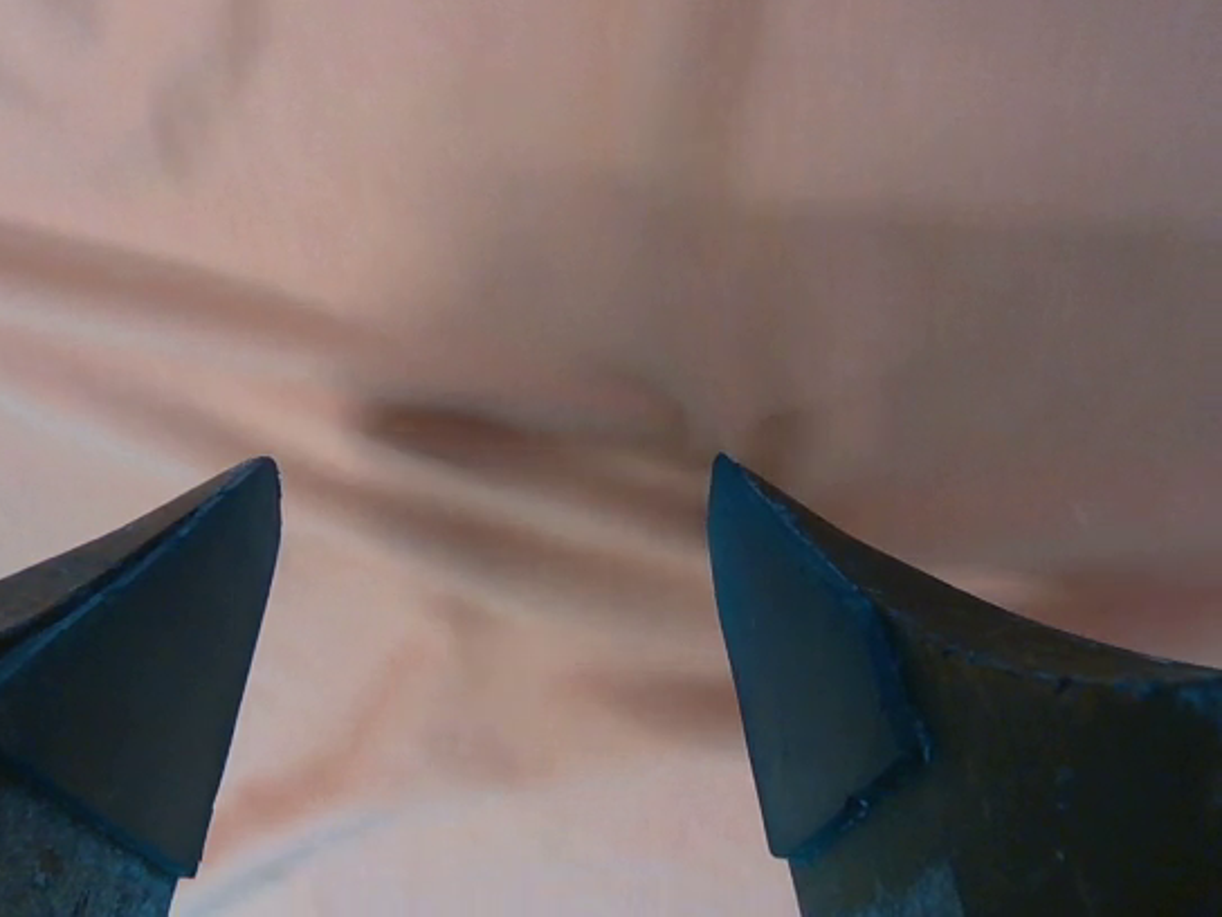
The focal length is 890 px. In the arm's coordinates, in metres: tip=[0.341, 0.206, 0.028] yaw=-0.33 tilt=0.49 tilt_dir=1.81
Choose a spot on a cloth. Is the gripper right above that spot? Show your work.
Cloth: at (481, 180)
Spot straight below the gripper: (515, 440)
Gap right in the image: about -0.006 m
Gap up in the image: about 0.048 m
Image right, in the arm's axes = (cos(yaw), sin(yaw)) = (cos(-0.33), sin(-0.33)) = (0.946, -0.324)
Image up, in the arm's axes = (-sin(yaw), cos(yaw)) = (0.324, 0.946)
Move = gap right * image right + gap up * image up = -0.006 * (0.946, -0.324) + 0.048 * (0.324, 0.946) = (0.010, 0.047) m
New position = tip + move = (0.341, 0.206) + (0.010, 0.047) = (0.351, 0.253) m
Length of the move = sqrt(0.010^2 + 0.047^2) = 0.048 m
Lined up (within 0.02 m)? 0.048 >= 0.02, so no
